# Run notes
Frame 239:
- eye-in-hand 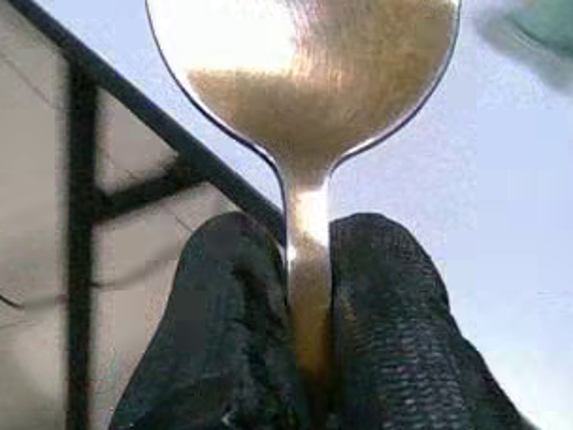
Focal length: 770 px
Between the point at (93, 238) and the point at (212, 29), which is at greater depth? The point at (93, 238)
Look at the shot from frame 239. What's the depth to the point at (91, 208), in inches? 23.3 inches
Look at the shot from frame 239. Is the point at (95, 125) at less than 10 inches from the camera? No
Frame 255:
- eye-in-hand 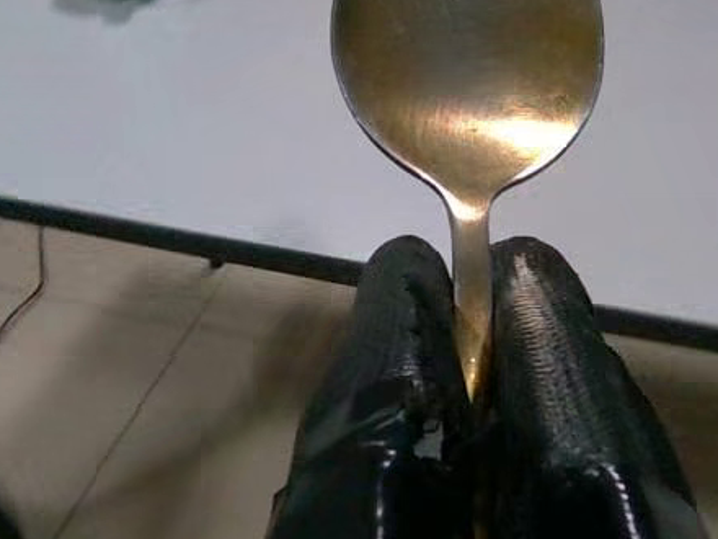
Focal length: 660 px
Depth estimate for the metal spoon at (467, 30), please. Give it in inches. 4.3 inches
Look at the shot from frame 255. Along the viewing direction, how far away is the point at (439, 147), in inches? 4.3 inches
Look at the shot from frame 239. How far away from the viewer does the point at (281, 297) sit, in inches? 3.4 inches
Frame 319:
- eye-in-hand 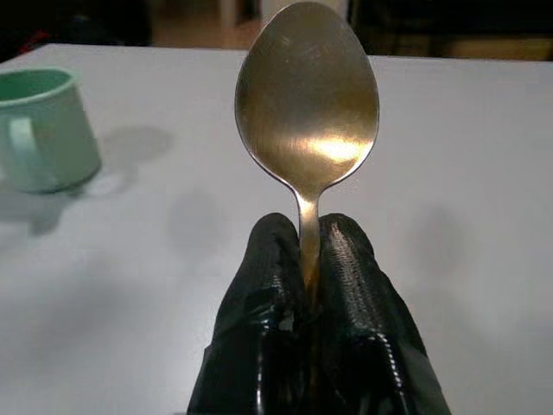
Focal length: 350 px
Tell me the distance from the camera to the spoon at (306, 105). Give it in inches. 4.5 inches
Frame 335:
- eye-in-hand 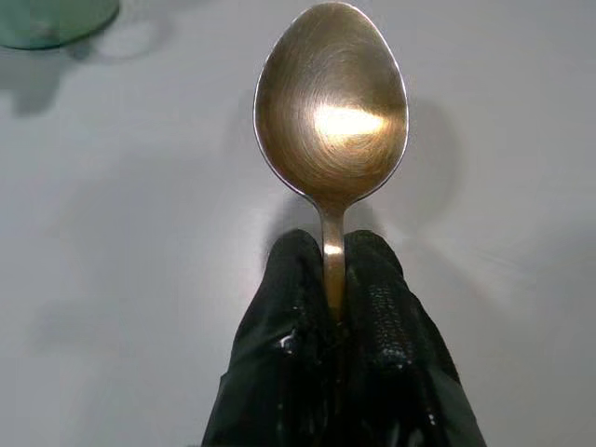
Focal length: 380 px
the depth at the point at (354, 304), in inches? 2.8 inches
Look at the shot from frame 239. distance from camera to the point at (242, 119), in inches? 4.4 inches
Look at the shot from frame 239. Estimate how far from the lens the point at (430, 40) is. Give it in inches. 4.5 inches
